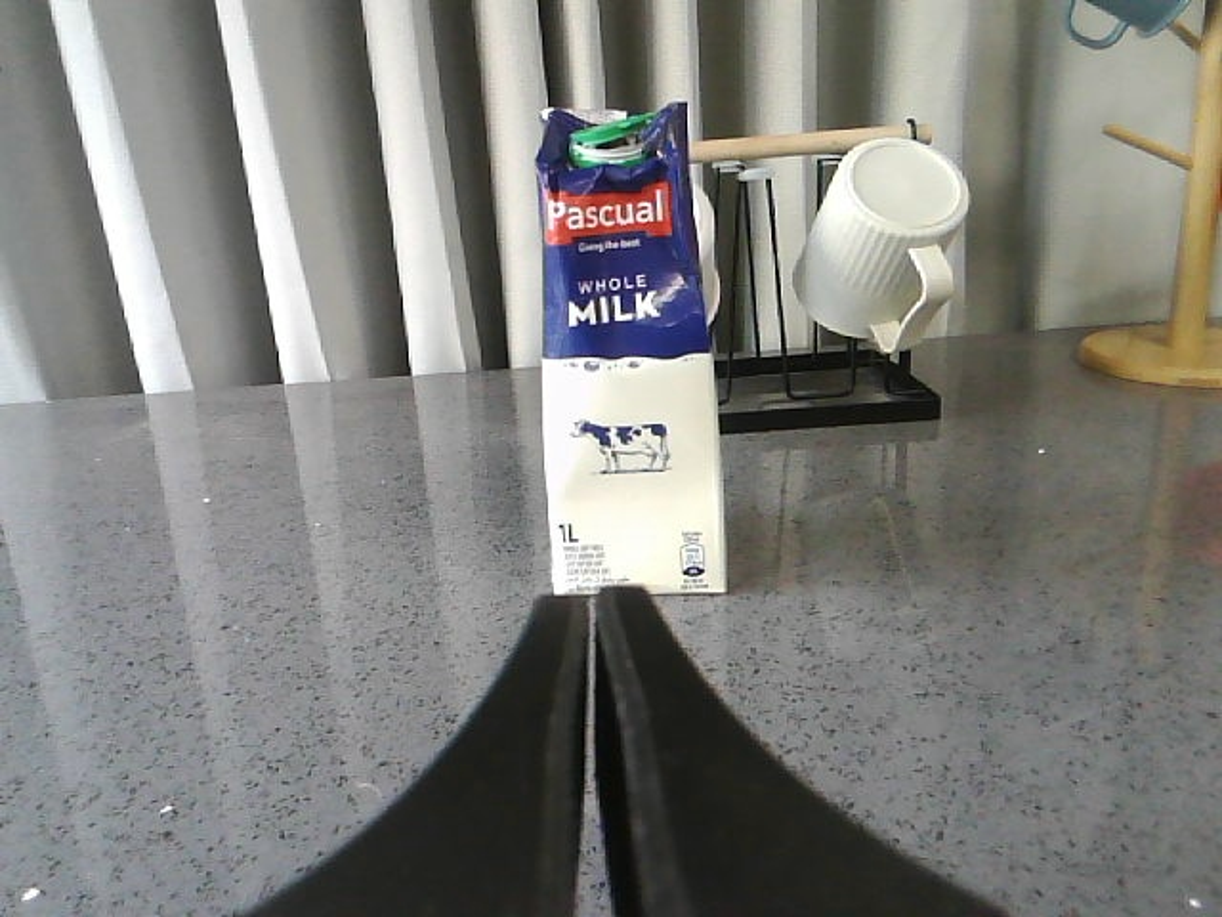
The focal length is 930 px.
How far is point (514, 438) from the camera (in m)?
0.609
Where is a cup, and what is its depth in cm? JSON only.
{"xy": [871, 277], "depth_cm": 54.5}
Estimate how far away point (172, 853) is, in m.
0.280
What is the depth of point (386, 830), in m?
0.067
